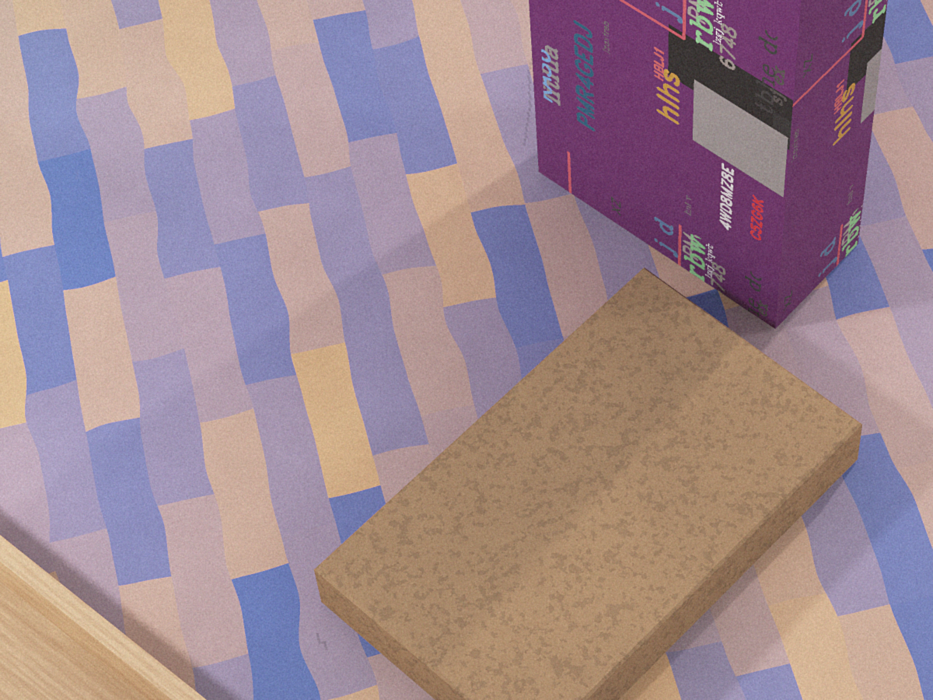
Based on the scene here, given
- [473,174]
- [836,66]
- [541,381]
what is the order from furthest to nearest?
[473,174], [541,381], [836,66]

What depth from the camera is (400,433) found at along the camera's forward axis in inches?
28.65

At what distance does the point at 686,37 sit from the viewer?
66.6 centimetres

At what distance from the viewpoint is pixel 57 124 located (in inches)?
31.54

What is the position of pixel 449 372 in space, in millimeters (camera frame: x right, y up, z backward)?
(-5, -7, -739)

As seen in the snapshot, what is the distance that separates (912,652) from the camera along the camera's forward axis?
679 mm

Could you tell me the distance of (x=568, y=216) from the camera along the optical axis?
0.77 m

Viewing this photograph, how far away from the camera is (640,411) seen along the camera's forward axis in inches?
27.67

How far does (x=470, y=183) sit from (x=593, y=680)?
0.616 ft

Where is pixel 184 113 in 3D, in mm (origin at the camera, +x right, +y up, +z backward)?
(-91, 76, -800)

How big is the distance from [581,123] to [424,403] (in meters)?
0.10

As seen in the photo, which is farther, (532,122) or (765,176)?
(532,122)

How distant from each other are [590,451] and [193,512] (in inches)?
4.61

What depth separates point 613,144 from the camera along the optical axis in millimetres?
733

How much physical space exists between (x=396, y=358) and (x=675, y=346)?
0.282 feet

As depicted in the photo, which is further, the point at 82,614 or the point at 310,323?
the point at 310,323

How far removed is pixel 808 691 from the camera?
2.211ft
